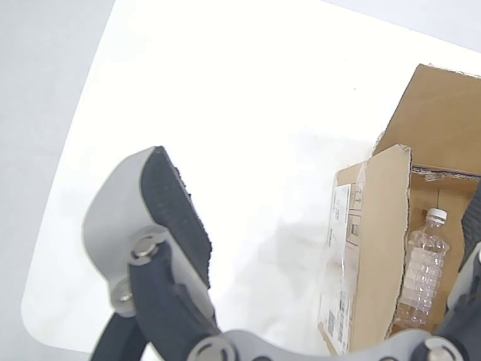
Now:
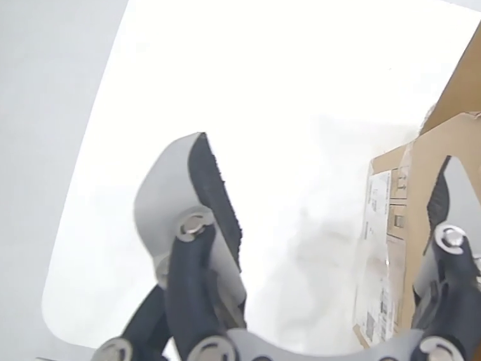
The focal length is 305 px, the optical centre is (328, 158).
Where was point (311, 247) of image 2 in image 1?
[280, 252]
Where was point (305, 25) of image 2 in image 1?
[277, 47]
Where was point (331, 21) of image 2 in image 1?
[302, 44]
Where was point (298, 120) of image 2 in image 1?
[269, 135]
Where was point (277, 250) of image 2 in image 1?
[248, 256]
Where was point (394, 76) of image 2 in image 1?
[358, 95]
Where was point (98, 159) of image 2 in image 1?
[77, 171]
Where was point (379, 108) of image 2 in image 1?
[343, 125]
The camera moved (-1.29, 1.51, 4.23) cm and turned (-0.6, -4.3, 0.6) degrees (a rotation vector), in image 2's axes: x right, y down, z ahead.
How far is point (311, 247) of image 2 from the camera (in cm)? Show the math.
Match in image 1: (280, 252)
Lens distortion: small
Without the rotation = (280, 252) rotated by (0.6, 4.3, -0.6) degrees = (304, 248)
Disparity in x = 304 − 311 = -7 px, too small to triangulate
Depth ≈ 41.6 cm
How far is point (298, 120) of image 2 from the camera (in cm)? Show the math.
Match in image 1: (269, 135)
Lens distortion: small
Without the rotation = (269, 135) rotated by (0.6, 4.3, -0.6) degrees = (292, 133)
Disparity in y = 133 − 120 = 13 px
Pixels from centre = 133 − 158 = -25 px
Depth = (focal length × move down − pixels from centre × move ahead) ÷ disparity = (305 × 1.51 − (-25) × 4.23) ÷ 13 = (460.55 − (-105.75)) ÷ 13 = 566.3 ÷ 13 = 43.6 cm
